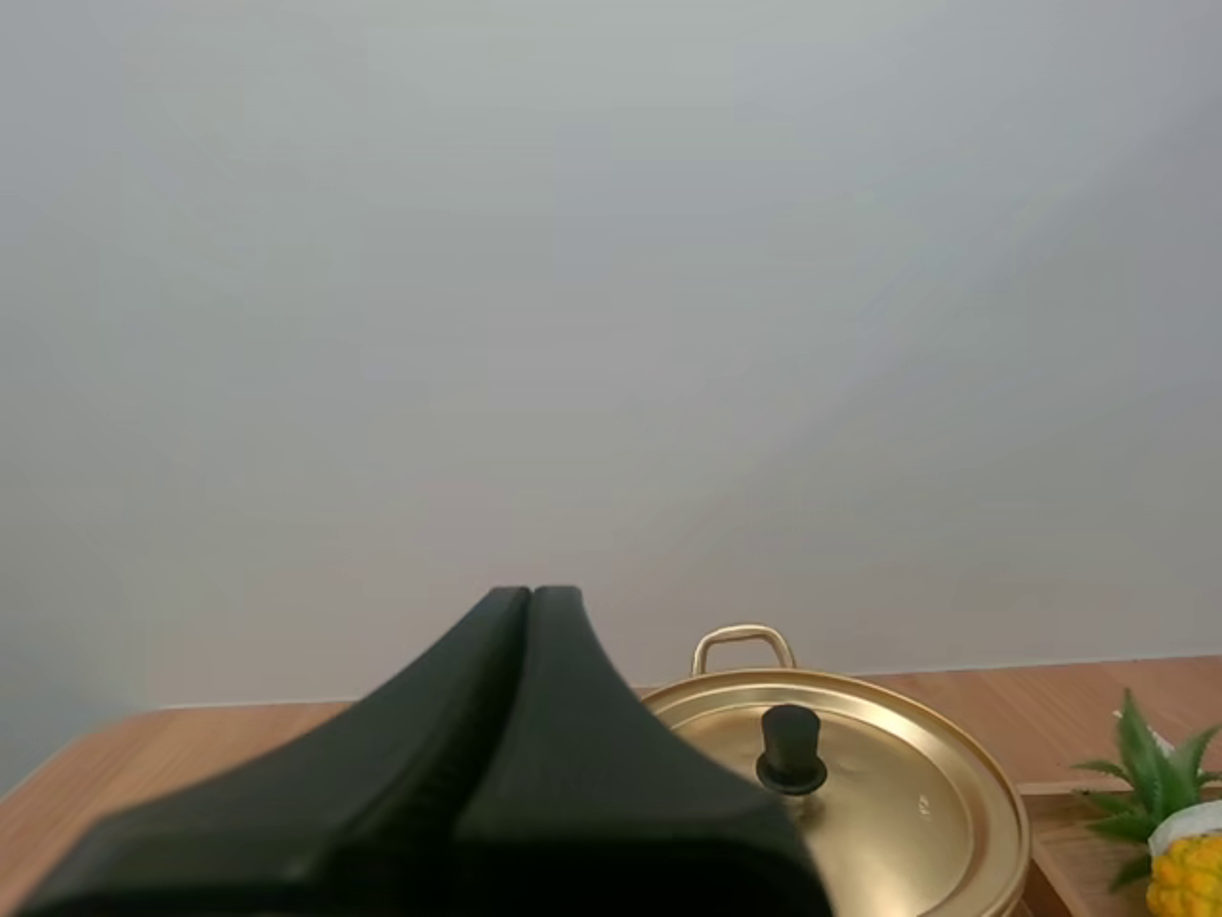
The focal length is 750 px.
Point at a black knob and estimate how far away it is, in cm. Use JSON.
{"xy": [791, 768], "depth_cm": 28.8}
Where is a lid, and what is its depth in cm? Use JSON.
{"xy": [913, 820], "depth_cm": 27.3}
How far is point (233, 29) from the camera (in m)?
0.41
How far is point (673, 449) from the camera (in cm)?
47.3
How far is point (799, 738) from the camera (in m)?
0.29
